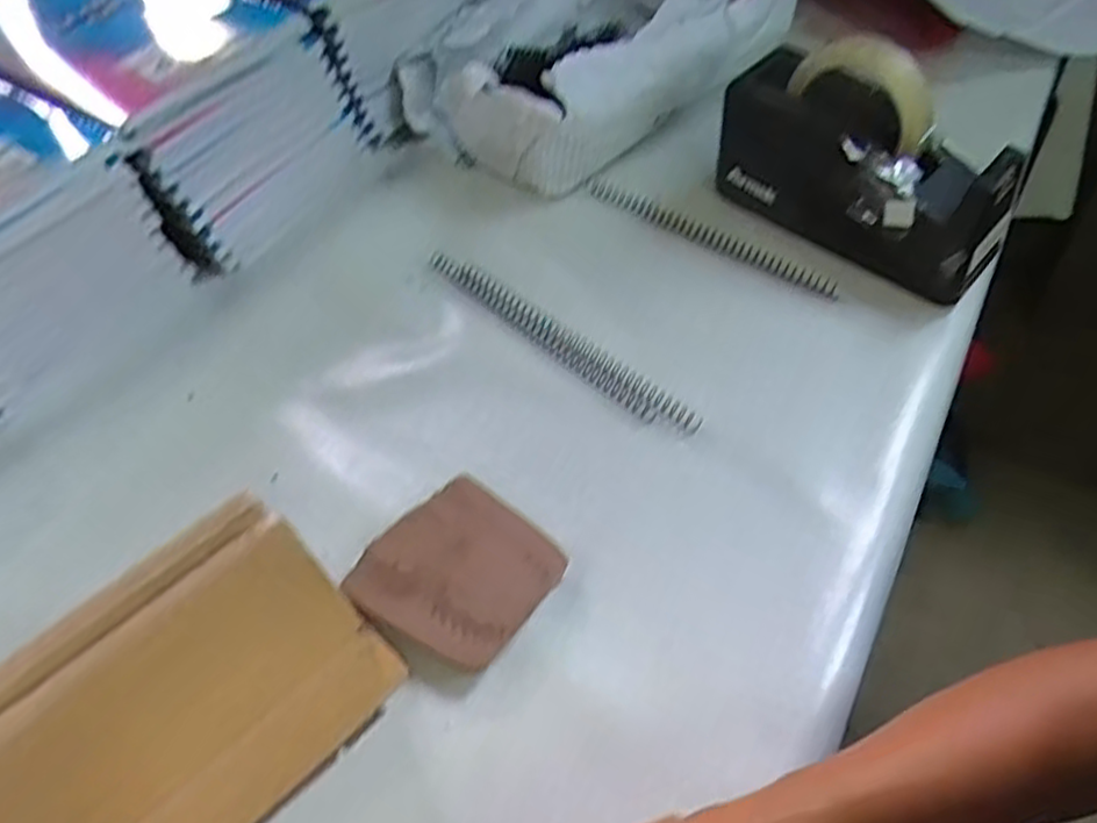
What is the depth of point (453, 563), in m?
0.41
